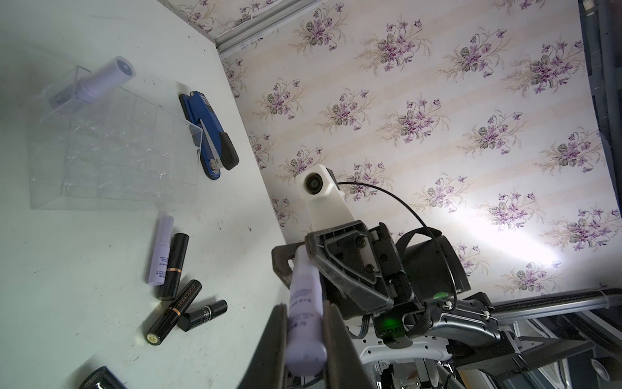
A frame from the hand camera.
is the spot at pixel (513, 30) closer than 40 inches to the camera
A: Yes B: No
A
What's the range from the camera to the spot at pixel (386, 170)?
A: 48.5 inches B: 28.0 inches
B
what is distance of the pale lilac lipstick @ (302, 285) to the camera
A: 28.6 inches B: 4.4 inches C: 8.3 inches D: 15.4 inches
B
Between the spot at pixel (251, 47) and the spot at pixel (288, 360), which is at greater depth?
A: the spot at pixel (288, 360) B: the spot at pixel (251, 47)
B
